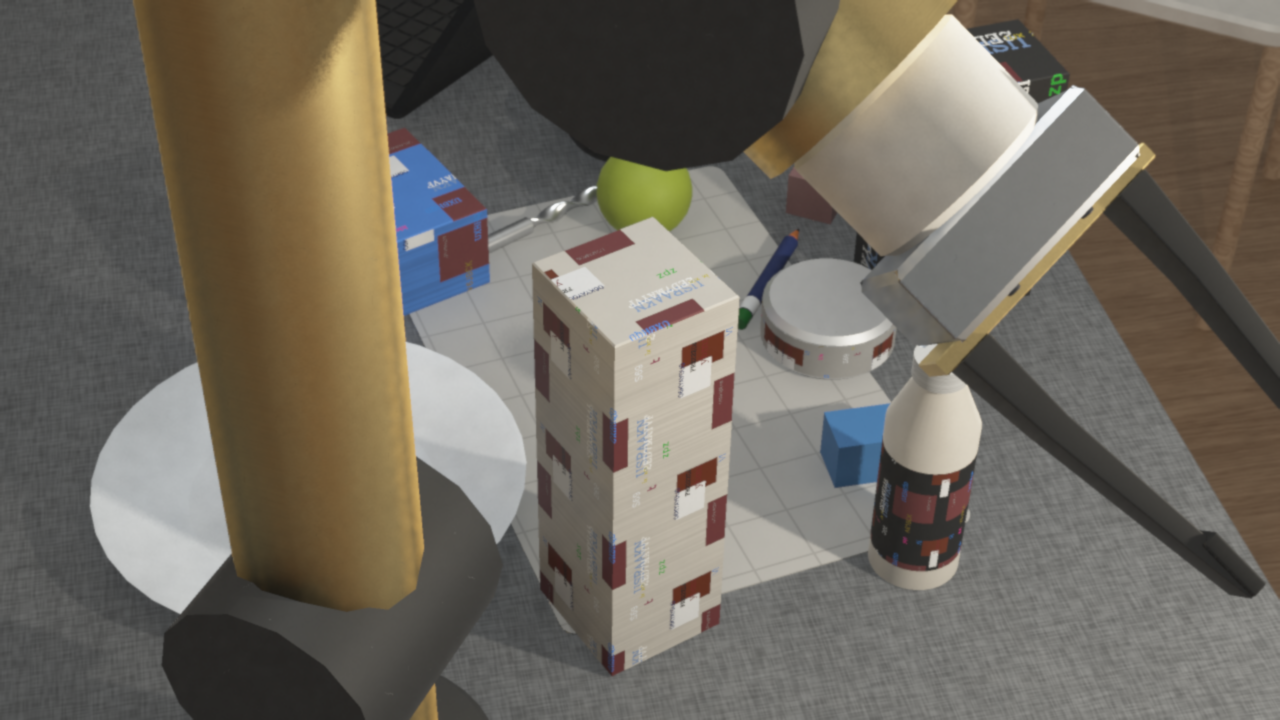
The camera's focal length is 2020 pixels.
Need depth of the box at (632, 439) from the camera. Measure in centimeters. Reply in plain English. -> Around 96.4 cm.
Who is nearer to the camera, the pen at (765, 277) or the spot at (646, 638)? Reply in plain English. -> I'd say the spot at (646, 638).
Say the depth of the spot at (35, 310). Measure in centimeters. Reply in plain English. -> I'd say 129.2 cm.
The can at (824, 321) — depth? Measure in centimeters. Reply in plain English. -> The depth is 124.0 cm.
